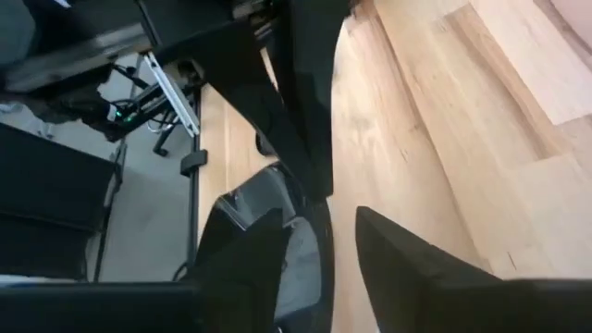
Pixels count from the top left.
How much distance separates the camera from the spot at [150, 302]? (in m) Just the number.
0.035
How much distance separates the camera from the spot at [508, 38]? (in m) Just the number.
0.302
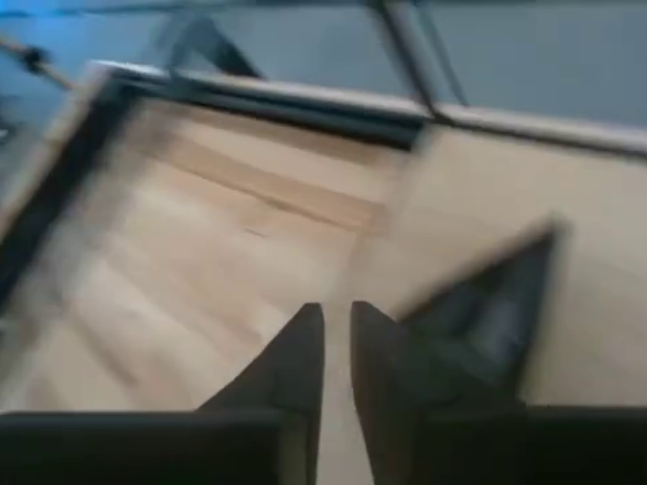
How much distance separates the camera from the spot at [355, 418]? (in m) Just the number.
0.197
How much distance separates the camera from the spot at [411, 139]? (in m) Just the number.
0.284
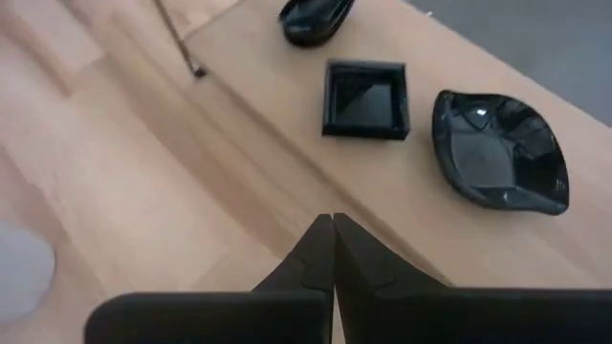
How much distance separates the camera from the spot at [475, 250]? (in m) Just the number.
0.218
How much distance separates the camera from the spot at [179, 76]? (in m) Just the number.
0.335
